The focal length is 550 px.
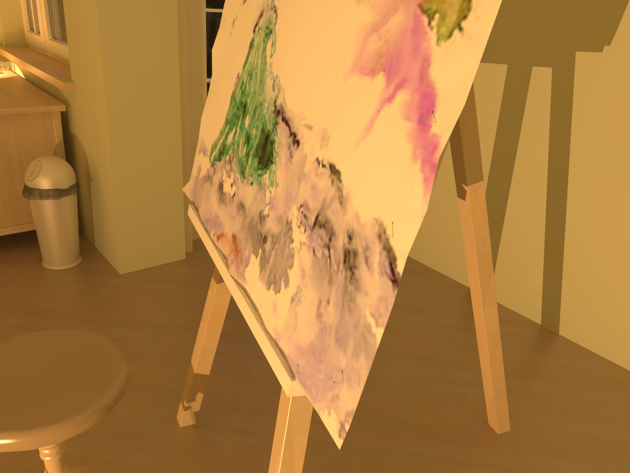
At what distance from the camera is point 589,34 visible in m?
2.05

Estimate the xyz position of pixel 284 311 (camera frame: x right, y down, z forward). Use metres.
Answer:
(-0.05, 0.13, 0.94)

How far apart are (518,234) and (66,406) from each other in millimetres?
2020

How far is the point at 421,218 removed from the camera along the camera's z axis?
635 mm

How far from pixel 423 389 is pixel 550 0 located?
1.58 m

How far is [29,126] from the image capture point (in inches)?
105

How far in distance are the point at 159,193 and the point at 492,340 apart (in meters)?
1.70

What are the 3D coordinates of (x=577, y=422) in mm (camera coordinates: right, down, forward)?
(911, 646, 1894)

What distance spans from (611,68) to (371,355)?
1.84 meters

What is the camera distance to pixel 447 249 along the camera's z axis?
281cm

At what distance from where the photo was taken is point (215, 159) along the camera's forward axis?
1389 millimetres

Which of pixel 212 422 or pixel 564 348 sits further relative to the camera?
pixel 564 348

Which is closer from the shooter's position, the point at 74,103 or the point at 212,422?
the point at 212,422

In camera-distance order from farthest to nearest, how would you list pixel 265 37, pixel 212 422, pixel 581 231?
pixel 581 231 > pixel 212 422 > pixel 265 37

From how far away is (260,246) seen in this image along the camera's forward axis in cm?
106

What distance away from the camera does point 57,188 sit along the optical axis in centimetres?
248

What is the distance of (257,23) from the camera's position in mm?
1213

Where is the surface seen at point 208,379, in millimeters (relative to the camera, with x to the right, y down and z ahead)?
(-384, 517, 1974)

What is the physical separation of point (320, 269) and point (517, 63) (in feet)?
6.12

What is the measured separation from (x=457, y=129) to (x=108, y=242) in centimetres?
198

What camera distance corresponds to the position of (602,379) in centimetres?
213

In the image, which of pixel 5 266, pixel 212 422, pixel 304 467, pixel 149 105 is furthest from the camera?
pixel 5 266

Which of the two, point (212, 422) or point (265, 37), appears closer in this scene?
point (265, 37)
